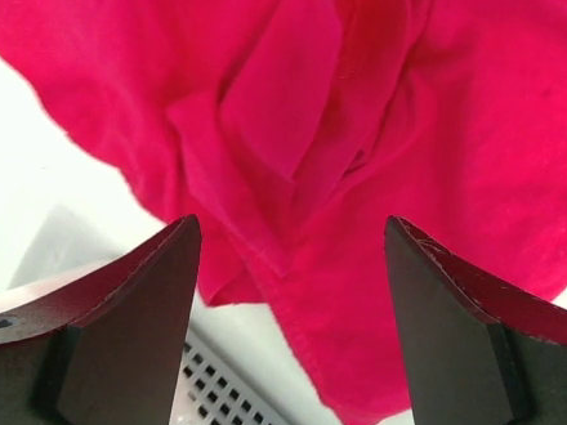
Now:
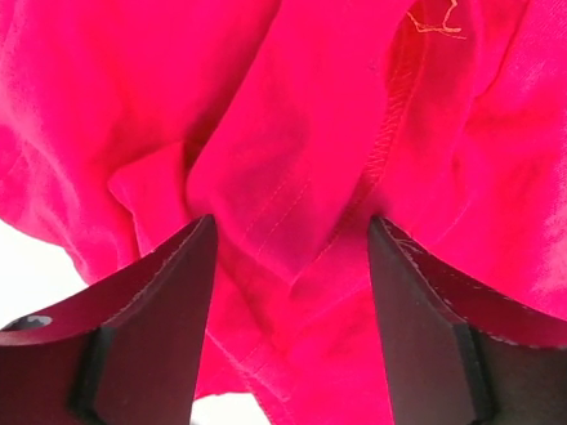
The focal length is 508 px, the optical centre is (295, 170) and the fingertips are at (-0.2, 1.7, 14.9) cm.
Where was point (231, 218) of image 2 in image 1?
[249, 134]
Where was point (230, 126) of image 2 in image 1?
[252, 66]
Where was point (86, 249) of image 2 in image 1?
[145, 162]
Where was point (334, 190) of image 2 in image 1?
[317, 107]
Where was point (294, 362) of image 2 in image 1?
[293, 258]
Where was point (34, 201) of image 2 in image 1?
[108, 130]
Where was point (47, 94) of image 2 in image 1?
[126, 46]
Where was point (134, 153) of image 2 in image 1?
[185, 89]
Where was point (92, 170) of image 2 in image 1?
[154, 101]
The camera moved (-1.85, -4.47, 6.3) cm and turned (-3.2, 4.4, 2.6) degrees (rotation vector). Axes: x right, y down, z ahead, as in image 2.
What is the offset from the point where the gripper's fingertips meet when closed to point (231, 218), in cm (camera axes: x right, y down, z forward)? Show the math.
Same point in image 1: (249, 134)
Lens distortion: small
Without the rotation = (249, 134) rotated by (3.2, -4.4, -2.6) degrees = (207, 108)
Disparity in y = 108 - 218 = -110 px
Pixels from centre = 108 - 170 = -62 px
Depth = (focal length · move down - pixels from centre · move ahead) / disparity = (508 · (-4.47) - (-62) · 6.3) / (-110) = (-2270.76 - (-390.6)) / (-110) = -1880.16 / (-110) = 17.1 cm
Right of the camera = (x - centre x) · depth / focal length = (231 - 295) · 17.1 / 508 = -2.2 cm
Down from the camera = (y - centre y) · depth / focal length = (218 - 170) · 17.1 / 508 = 1.6 cm
From the fingertips = (right, down, depth) - fingertips = (-2.2, 1.6, 17.1) - (-0.2, 1.7, 14.9) = (-2.0, -0.1, 2.2) cm
Between the fingers? maybe
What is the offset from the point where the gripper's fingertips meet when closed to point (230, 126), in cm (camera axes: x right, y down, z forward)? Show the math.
Same point in image 1: (252, 66)
Lens distortion: small
Without the rotation = (252, 66) rotated by (3.2, -4.4, -2.6) degrees = (206, 38)
Disparity in y = 38 - 126 = -88 px
Pixels from centre = 38 - 170 = -132 px
Depth = (focal length · move down - pixels from centre · move ahead) / disparity = (508 · (-4.47) - (-132) · 6.3) / (-88) = (-2270.76 - (-831.6)) / (-88) = -1439.16 / (-88) = 16.4 cm
Right of the camera = (x - centre x) · depth / focal length = (230 - 295) · 16.4 / 508 = -2.1 cm
Down from the camera = (y - centre y) · depth / focal length = (126 - 170) · 16.4 / 508 = -1.4 cm
From the fingertips = (right, down, depth) - fingertips = (-2.1, -1.4, 16.4) - (-0.2, 1.7, 14.9) = (-1.9, -3.1, 1.5) cm
Between the fingers? no
